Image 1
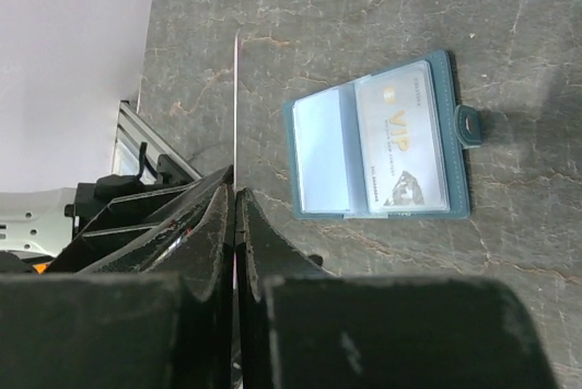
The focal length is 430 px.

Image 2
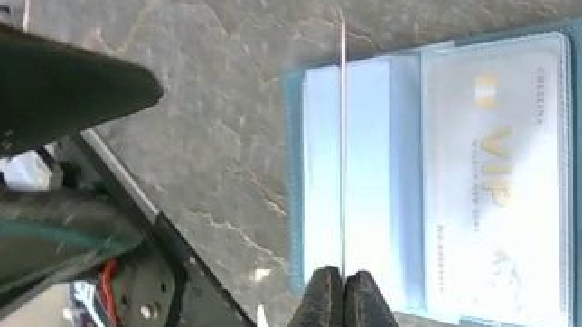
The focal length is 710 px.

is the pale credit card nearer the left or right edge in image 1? right
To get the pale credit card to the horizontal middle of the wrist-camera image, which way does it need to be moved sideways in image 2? left
